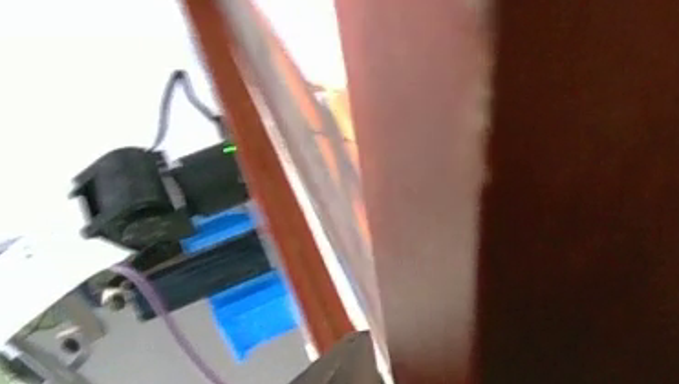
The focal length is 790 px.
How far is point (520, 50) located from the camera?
0.156 feet

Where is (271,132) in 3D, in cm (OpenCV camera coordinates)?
(-3.1, -2.8, 39.5)

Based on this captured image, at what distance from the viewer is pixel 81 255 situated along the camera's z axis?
78.6 centimetres

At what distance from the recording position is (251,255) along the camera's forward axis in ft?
3.92

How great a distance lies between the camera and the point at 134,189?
751mm

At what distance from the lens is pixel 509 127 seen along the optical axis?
5.2 centimetres

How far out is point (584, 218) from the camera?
0.196 ft

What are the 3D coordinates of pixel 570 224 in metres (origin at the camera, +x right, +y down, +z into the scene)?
(0.018, 0.002, 0.060)

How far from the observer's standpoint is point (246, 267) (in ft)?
3.93

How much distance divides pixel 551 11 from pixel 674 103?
0.53 inches

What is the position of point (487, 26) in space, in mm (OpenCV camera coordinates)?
(9, -10, 47)

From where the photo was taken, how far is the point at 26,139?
103.8 centimetres

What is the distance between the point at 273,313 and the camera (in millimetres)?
1274
